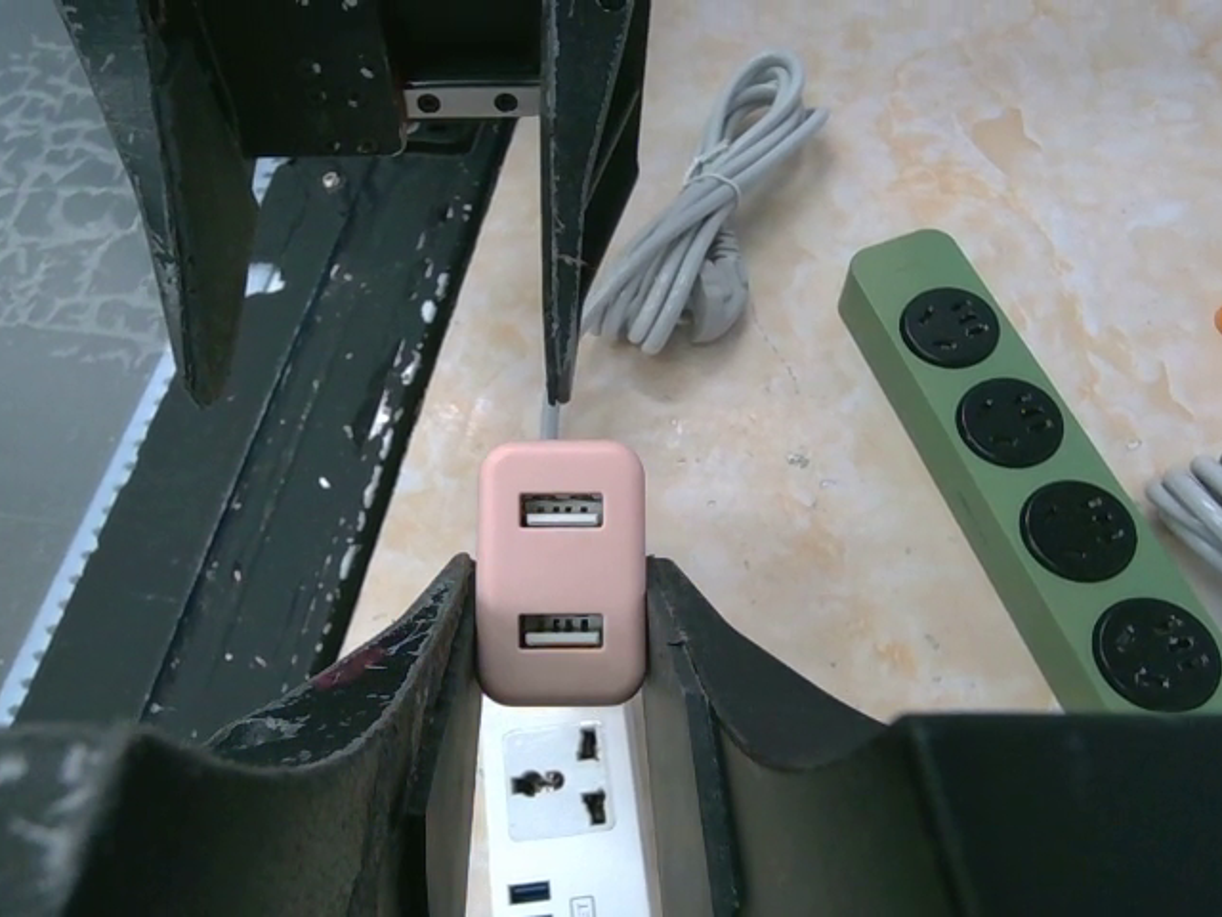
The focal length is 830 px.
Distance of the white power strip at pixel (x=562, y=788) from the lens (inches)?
10.4 inches.
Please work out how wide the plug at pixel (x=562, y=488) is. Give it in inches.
1.0 inches.
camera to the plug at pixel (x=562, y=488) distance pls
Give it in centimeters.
12.4 centimeters.
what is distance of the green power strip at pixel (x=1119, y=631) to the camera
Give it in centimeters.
26.1 centimeters.
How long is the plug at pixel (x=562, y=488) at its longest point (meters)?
0.038 meters.
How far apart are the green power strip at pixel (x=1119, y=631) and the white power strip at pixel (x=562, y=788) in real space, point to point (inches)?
7.3 inches.
